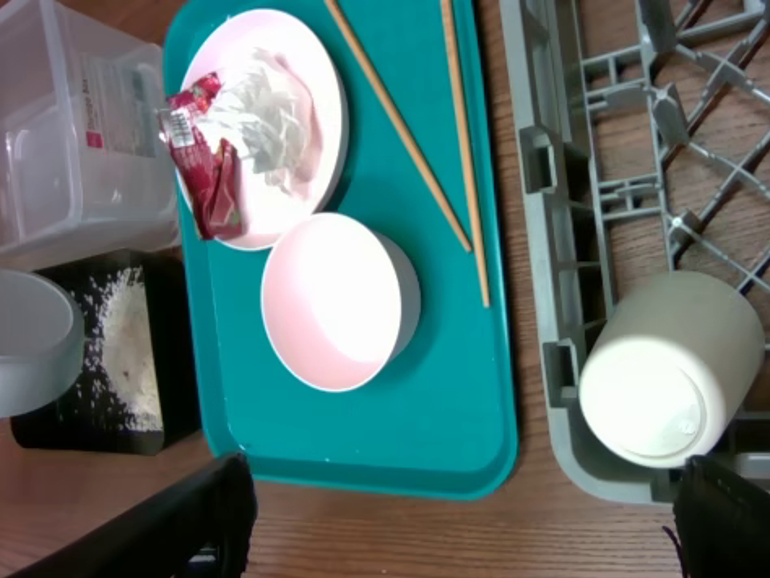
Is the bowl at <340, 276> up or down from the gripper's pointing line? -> Down.
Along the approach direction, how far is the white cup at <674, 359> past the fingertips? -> 9.7 cm.
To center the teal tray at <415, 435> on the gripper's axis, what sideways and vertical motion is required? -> 3.7 cm left / 18.5 cm down.
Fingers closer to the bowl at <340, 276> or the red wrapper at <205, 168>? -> The bowl.
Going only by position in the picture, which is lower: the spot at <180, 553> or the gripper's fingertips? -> The spot at <180, 553>.
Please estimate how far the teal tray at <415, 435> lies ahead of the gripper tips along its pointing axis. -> 23.4 cm.
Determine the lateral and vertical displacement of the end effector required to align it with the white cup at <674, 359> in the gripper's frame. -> 7.9 cm right / 3.4 cm down.
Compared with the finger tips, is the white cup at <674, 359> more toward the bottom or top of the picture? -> Top.
